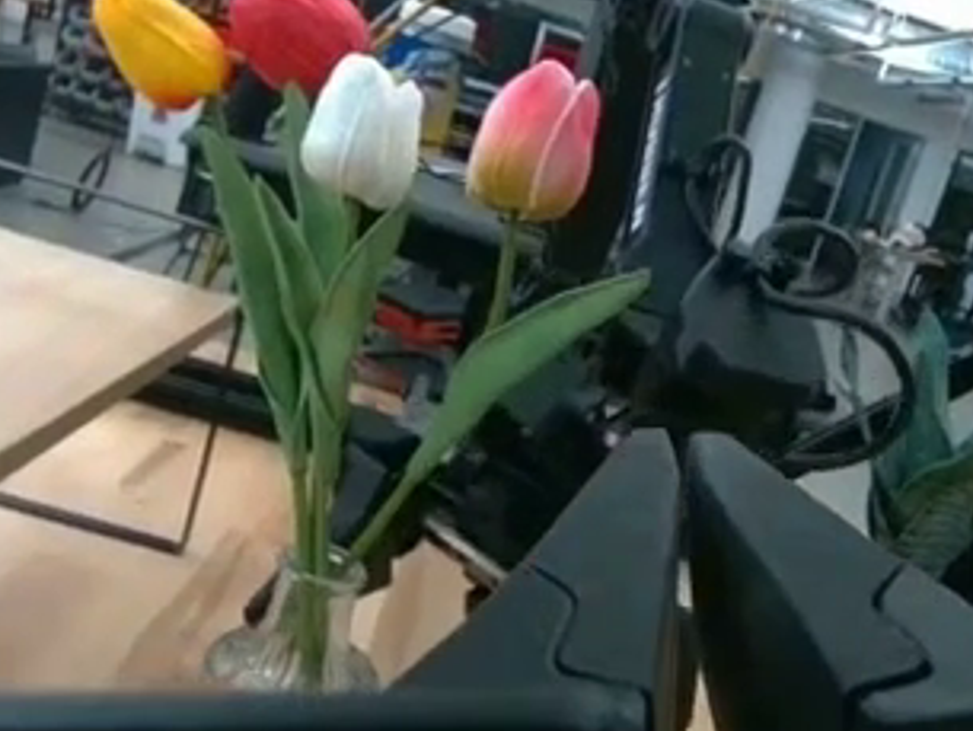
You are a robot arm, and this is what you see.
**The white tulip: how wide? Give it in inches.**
1.5 in

